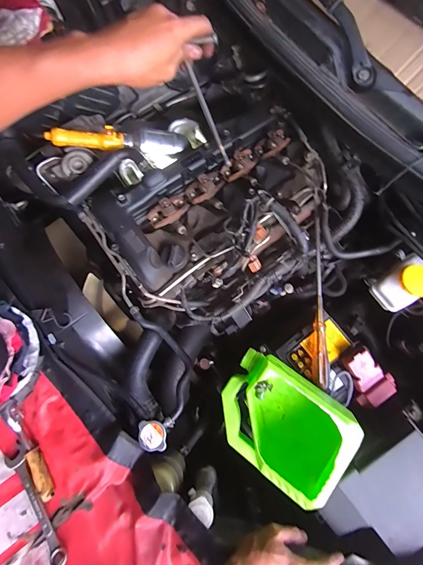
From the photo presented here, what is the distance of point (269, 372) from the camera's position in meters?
0.50

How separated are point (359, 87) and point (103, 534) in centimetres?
87.8

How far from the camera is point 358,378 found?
0.56m

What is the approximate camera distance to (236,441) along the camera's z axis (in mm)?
543

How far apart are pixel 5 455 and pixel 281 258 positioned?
0.62m

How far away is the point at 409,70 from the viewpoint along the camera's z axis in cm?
47.6

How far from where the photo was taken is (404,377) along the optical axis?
2.223 feet

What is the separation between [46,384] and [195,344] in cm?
29.1

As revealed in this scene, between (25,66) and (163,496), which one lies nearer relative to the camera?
(25,66)

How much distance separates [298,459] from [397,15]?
788 millimetres

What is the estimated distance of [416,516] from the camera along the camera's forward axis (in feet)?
1.59

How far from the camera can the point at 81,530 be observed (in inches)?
22.56

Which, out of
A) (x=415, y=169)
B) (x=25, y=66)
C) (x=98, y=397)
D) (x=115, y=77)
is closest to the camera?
(x=25, y=66)

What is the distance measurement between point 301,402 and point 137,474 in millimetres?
312

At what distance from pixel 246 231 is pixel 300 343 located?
240mm

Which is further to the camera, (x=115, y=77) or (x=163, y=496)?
(x=163, y=496)

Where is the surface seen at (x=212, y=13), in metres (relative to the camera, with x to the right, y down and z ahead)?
(0.005, -0.768, 0.812)

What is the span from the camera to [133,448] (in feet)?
1.88

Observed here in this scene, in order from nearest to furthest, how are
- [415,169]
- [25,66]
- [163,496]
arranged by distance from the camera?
[25,66] → [415,169] → [163,496]

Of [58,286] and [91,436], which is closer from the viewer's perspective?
[91,436]

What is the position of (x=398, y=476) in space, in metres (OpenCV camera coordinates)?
(0.301, 0.306, 0.505)

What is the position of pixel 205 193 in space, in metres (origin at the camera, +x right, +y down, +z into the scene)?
(-0.012, -0.194, 0.648)

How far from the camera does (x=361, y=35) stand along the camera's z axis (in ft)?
1.64
